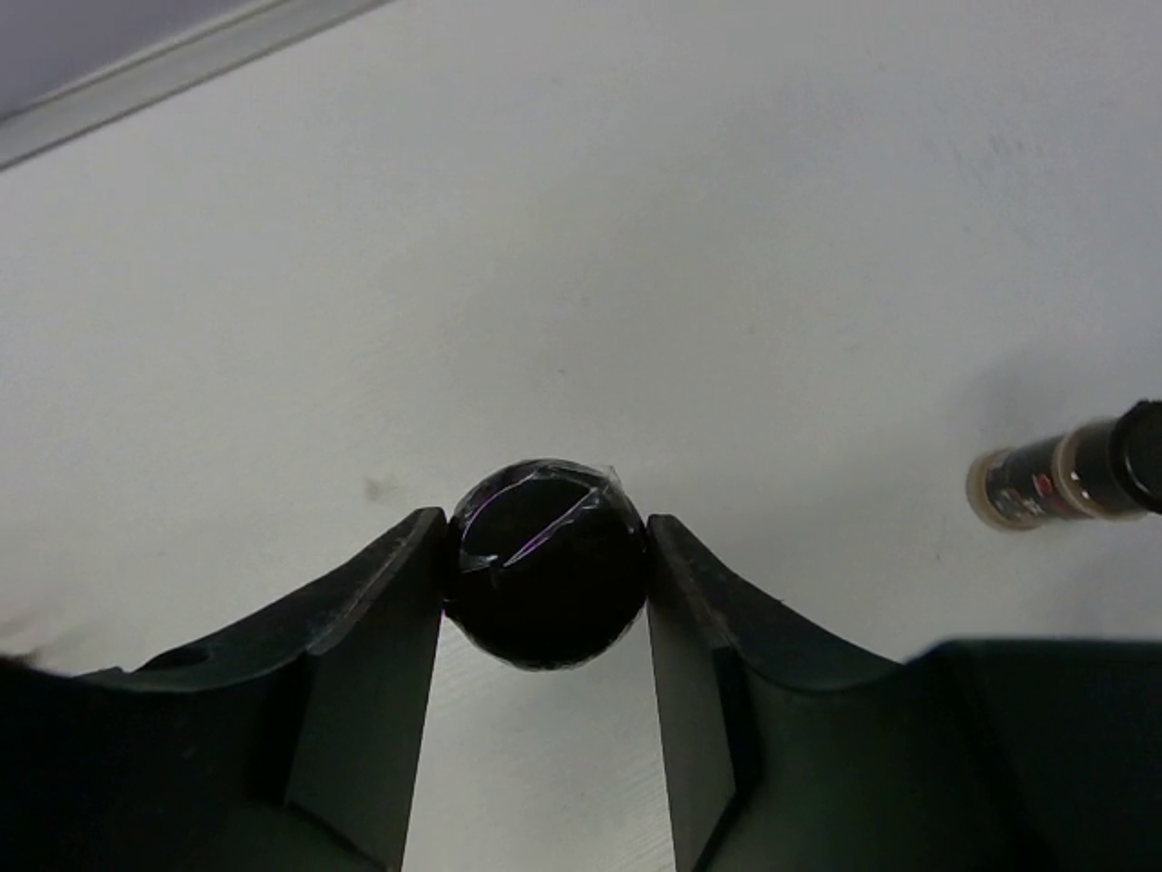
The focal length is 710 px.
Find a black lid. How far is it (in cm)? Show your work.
Pixel: (547, 569)
Edges: (546, 460), (546, 669)
Size in pixels = 669 − 460 = 209 px
True size ≈ 4.1 cm
Distance = focal length × true size ÷ size in pixels = 710 × 4.1 ÷ 209 = 13.9 cm
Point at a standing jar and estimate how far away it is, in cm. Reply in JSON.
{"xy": [1046, 484], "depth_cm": 28.5}
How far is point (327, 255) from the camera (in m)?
0.38
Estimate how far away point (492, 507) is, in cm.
13.8
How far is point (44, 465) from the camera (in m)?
0.36
